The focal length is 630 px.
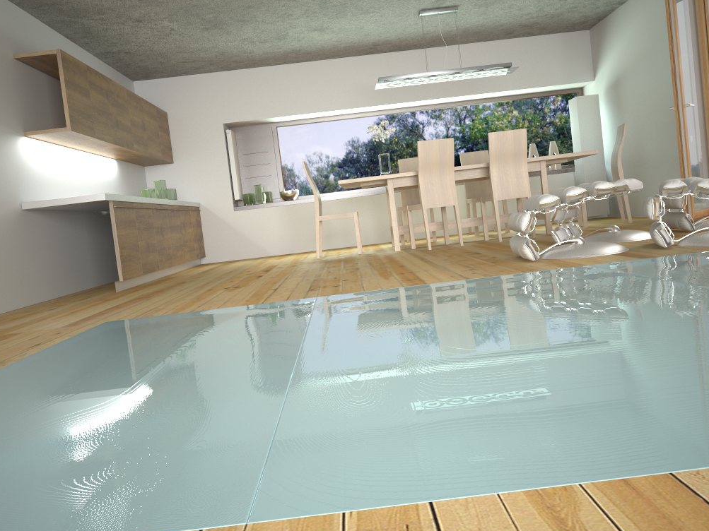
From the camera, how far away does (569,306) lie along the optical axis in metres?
2.19

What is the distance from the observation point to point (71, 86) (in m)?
5.11

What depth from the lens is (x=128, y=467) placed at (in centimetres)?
113

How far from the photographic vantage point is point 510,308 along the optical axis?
2.29 metres

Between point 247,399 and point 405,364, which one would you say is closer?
point 247,399

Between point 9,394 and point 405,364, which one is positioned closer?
point 405,364

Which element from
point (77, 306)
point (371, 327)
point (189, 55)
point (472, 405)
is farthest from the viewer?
point (189, 55)

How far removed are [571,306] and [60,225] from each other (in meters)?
4.74

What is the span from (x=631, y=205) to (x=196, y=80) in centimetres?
566

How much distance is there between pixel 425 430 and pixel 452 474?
0.20m

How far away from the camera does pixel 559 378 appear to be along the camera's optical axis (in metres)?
1.36

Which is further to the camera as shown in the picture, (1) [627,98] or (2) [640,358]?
(1) [627,98]

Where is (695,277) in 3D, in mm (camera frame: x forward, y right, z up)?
(2483, 1348, -48)

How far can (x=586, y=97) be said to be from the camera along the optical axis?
7715 millimetres

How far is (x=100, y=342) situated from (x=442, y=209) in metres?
4.30

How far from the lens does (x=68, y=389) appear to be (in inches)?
70.9

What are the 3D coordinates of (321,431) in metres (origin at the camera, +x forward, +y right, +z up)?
(1.20, -0.06, -0.32)

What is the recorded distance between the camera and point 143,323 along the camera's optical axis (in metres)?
3.02

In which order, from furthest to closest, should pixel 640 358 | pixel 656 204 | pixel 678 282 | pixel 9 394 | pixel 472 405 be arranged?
pixel 656 204
pixel 678 282
pixel 9 394
pixel 640 358
pixel 472 405

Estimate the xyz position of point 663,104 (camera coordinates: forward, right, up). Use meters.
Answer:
(6.52, 3.23, 1.69)

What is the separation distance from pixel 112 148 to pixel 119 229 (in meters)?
1.47

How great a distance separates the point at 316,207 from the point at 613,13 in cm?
431

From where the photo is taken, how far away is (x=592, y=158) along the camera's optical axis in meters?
7.77
